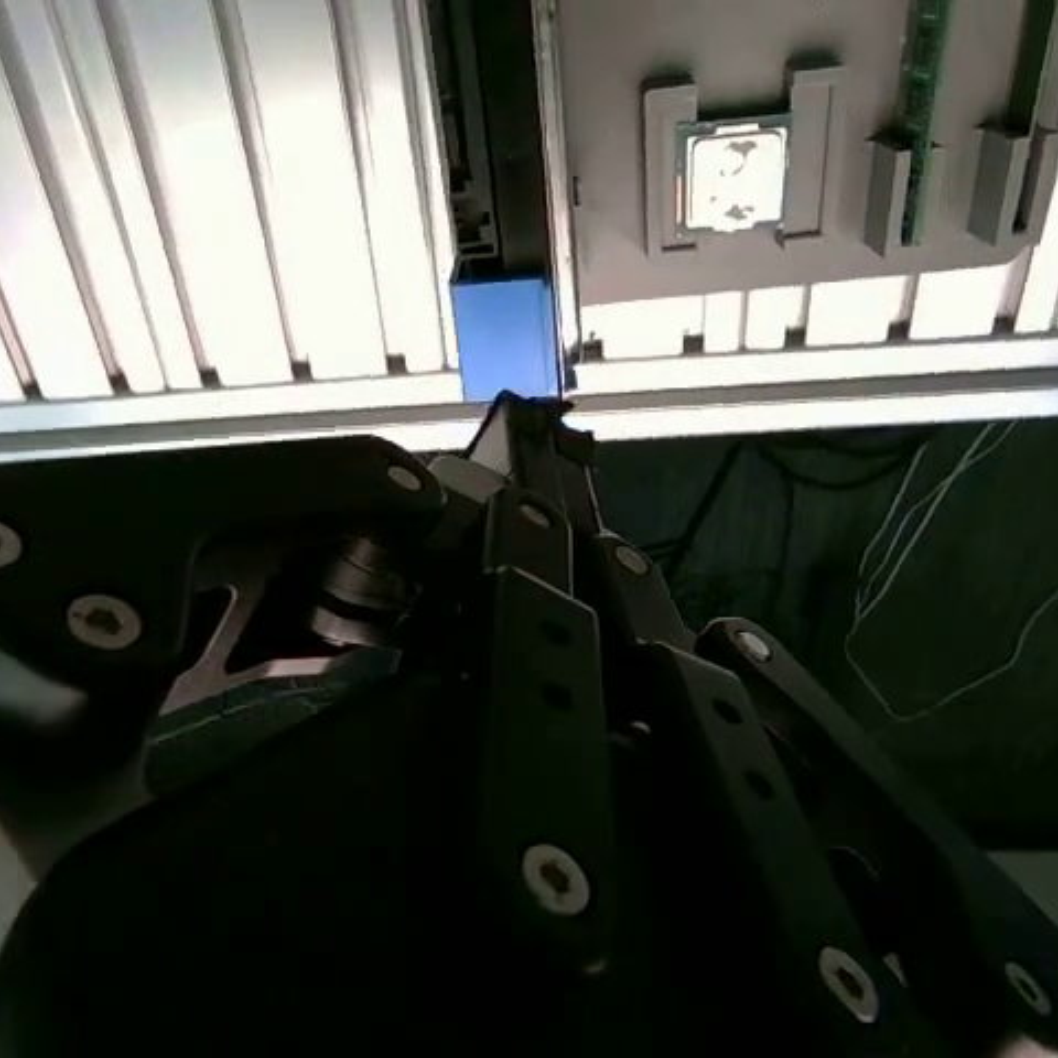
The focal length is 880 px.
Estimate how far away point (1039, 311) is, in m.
0.331
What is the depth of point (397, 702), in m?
0.085
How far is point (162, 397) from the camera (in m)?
0.369
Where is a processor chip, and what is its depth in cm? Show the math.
Pixel: (732, 170)
Opposite edges: (730, 232), (737, 125)
Size in the image = sqrt((737 - 730)^2 + (232 - 125)^2) = 107 px
Physical size: about 3.4 cm
Distance = focal length * physical size / size in the image = 880 * 3.4 / 107 = 28.0 cm
